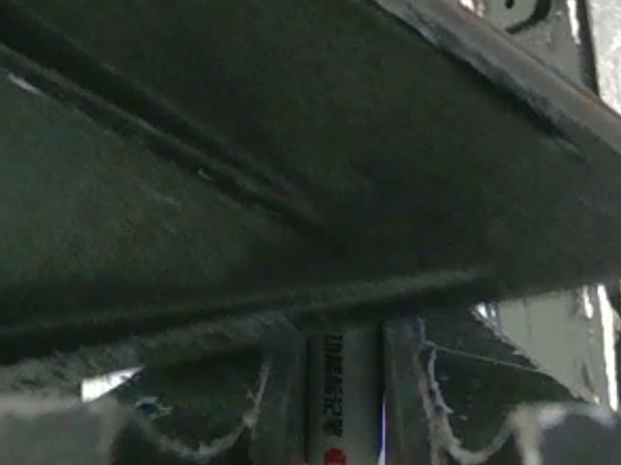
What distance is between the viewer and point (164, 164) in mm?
80

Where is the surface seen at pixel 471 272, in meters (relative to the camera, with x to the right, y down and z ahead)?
(0.015, 0.004, 0.088)

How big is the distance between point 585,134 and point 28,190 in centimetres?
4.9

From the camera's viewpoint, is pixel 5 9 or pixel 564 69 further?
pixel 564 69

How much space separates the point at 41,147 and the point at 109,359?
2.1 cm

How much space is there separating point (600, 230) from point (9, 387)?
5.7 cm

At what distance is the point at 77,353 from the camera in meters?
0.086

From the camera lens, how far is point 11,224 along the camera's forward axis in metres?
0.083

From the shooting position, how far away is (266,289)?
0.087 metres

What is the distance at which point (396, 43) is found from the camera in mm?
77

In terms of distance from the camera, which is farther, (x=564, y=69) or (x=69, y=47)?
(x=564, y=69)

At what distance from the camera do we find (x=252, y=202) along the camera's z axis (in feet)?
0.269

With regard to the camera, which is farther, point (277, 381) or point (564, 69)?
point (564, 69)

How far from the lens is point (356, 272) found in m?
0.088

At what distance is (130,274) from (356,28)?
1.20 inches

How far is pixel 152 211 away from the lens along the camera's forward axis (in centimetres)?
8.2

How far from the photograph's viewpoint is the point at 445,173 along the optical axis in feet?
0.273

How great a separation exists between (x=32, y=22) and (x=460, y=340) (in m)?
0.050

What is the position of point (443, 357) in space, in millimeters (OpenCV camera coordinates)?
(13, 12, 88)

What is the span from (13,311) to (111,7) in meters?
0.031

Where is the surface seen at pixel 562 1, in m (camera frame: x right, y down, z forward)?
(0.098, -0.090, 0.346)
